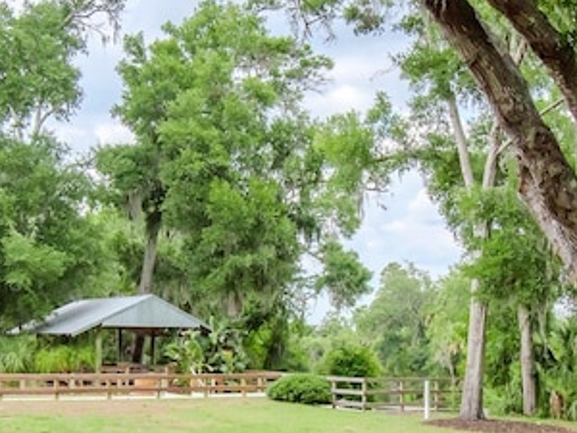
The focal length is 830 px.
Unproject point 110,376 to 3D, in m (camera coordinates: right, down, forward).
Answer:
(-5.23, 4.69, 24.10)

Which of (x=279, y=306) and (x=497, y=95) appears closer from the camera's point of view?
(x=497, y=95)

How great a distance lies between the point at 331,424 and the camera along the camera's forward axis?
17626 millimetres

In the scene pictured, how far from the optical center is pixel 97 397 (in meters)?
24.1

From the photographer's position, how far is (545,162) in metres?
6.51

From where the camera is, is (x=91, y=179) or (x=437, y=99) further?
(x=91, y=179)

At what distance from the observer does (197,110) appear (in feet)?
113

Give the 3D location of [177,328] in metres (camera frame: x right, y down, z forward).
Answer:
(-3.83, 3.86, 28.59)

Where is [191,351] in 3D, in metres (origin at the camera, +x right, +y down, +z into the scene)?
(-3.34, 4.62, 28.32)

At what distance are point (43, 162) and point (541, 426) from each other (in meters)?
20.7

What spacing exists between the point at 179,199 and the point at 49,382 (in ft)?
35.5

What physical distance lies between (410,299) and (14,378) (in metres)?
33.4

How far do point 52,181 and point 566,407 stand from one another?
19.8 m

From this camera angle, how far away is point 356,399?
24.1m

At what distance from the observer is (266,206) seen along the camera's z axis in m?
33.0

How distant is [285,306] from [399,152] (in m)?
14.5

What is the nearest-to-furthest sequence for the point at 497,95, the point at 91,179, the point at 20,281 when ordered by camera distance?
the point at 497,95, the point at 20,281, the point at 91,179

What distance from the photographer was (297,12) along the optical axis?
7473 mm

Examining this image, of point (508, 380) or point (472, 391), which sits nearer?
point (472, 391)

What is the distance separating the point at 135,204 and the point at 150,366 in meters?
8.47

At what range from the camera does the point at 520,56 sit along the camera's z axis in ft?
52.9

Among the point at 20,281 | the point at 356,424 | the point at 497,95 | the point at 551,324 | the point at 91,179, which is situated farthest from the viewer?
the point at 91,179

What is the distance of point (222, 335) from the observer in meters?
30.4
